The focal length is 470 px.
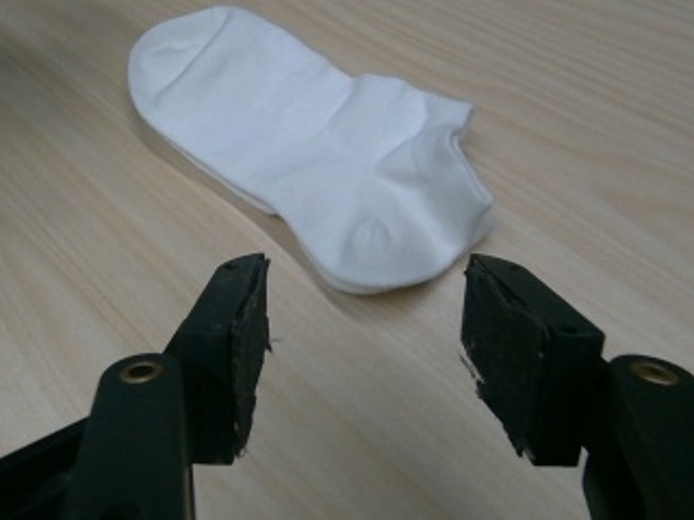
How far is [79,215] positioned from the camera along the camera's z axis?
0.630ft

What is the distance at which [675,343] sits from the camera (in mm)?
164

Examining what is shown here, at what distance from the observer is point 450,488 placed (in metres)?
0.14

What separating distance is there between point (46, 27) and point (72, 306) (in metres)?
0.18

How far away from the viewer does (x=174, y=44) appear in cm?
24.0

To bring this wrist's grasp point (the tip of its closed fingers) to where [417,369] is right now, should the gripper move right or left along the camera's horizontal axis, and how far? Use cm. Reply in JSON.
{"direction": "right", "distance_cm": 2.0}

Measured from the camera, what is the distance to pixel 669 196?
193 mm

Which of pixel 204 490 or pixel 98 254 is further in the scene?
pixel 98 254

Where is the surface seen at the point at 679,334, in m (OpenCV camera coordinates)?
(0.113, 0.025, 0.165)

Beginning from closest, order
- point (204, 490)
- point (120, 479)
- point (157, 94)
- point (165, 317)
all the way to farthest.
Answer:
1. point (120, 479)
2. point (204, 490)
3. point (165, 317)
4. point (157, 94)

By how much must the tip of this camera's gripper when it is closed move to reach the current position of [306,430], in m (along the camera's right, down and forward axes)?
(-0.016, 0.048, 0.038)

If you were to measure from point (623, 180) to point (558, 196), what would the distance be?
29 mm

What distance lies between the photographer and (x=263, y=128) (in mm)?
211

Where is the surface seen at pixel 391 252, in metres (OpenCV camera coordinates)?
(0.017, -0.003, 0.179)

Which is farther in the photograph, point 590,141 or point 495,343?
point 590,141

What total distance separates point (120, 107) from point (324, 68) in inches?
3.96

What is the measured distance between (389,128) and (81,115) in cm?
14.8

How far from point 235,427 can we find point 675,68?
0.26 metres

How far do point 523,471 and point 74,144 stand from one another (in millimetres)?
225

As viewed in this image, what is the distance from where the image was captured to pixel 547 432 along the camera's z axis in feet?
0.23

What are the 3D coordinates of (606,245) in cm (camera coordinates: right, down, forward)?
(9.8, -0.5, 18.2)

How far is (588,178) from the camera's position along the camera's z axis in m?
0.20

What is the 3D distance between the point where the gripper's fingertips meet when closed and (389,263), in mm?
64

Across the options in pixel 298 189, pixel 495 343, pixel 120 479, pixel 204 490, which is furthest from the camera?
pixel 298 189

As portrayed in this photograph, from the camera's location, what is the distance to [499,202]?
0.631 ft

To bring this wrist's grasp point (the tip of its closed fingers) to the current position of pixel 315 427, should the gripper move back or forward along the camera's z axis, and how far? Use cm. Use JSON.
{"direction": "forward", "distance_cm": 3.8}

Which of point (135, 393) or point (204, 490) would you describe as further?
point (204, 490)
